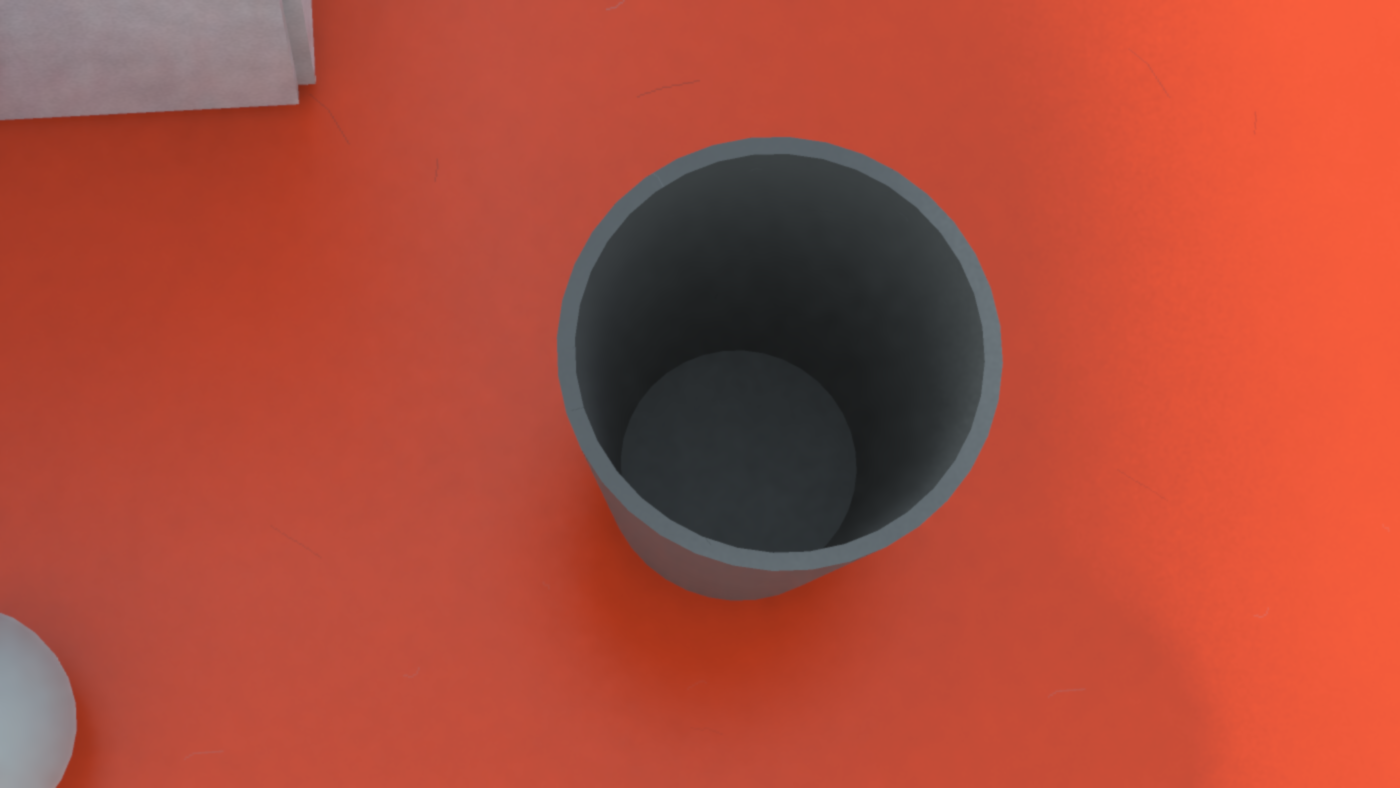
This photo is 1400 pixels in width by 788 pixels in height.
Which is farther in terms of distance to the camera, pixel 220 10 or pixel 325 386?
pixel 325 386

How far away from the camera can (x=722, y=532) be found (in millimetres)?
606

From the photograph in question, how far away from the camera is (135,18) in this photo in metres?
0.57

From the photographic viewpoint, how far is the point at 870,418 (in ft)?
1.96

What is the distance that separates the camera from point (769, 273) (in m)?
0.58

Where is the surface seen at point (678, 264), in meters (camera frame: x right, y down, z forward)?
(-0.004, -0.023, 0.562)

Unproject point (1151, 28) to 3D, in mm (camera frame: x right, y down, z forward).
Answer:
(92, -74, 639)

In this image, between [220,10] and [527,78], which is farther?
[527,78]

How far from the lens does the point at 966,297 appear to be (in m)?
0.53

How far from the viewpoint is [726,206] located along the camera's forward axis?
54.6 centimetres

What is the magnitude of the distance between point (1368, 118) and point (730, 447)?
0.486 feet

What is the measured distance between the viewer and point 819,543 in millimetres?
606

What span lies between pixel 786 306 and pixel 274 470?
10.4 centimetres

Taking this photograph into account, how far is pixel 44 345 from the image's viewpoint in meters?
0.61

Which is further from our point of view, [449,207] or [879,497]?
[449,207]

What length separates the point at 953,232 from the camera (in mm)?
526

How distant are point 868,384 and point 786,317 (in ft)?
0.07

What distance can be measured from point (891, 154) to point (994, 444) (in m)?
0.06

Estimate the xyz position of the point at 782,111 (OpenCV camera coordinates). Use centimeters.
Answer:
(1.7, -5.7, 63.0)

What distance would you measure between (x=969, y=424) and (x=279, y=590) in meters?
0.15

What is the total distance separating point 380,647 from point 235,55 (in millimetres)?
115
